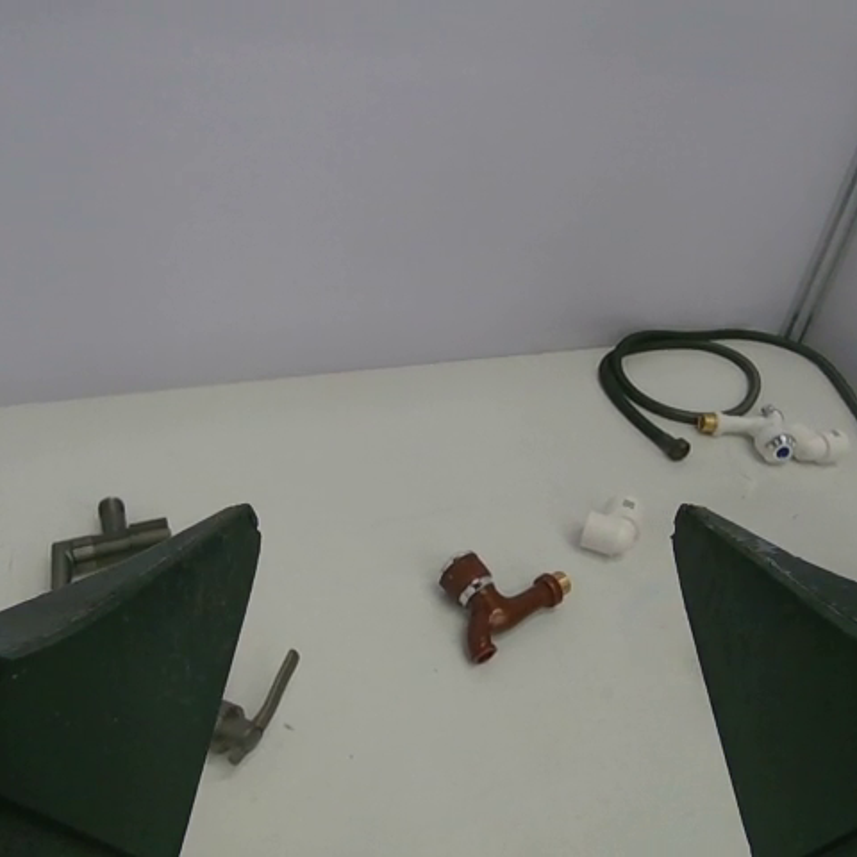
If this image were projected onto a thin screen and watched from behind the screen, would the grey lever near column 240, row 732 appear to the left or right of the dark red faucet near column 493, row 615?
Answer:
right
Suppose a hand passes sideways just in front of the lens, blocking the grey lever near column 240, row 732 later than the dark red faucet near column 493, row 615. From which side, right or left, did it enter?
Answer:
right
